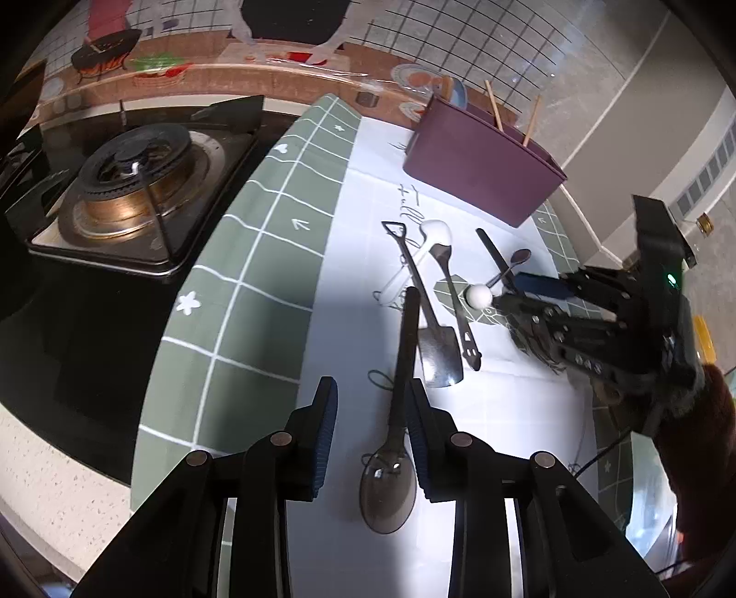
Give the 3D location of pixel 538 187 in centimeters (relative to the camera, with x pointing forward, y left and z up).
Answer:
(27.8, -20.8, 15.1)

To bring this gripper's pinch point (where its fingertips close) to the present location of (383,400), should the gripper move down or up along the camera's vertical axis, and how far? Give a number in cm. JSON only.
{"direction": "down", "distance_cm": 1.9}

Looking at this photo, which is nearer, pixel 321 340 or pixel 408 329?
pixel 321 340

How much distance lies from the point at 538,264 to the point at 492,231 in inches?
3.07

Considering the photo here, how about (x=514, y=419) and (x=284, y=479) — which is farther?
(x=514, y=419)

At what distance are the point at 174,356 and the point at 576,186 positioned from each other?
0.613m

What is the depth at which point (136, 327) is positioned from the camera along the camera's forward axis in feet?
0.417

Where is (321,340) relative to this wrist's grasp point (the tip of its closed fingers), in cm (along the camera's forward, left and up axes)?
(4.0, 2.9, 1.7)

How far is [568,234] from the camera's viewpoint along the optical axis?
0.395m

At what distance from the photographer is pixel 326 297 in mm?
187

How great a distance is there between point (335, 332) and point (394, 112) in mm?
379

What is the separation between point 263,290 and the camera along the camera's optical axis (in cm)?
16.5

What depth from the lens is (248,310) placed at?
0.154 meters

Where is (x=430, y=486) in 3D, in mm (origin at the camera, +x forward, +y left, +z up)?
(67, -17, -49)

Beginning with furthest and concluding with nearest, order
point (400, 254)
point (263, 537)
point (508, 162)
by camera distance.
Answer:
point (508, 162) > point (400, 254) > point (263, 537)

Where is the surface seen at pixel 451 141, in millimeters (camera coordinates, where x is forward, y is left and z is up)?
(258, -89, 183)

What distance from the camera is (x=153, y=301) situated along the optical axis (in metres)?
0.138

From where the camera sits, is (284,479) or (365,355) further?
(365,355)

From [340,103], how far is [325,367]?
0.380 metres

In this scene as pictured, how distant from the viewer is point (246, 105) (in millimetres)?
208

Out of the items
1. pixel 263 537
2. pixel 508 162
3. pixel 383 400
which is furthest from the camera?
pixel 508 162

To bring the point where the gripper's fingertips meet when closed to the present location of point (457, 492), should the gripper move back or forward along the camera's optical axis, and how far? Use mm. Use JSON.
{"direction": "back", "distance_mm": 63}

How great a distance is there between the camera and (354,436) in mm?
148

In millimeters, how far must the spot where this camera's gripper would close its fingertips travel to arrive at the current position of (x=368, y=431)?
40

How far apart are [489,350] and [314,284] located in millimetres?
145

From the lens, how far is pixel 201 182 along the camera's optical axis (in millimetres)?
192

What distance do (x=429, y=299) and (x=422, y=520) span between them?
15.9 cm
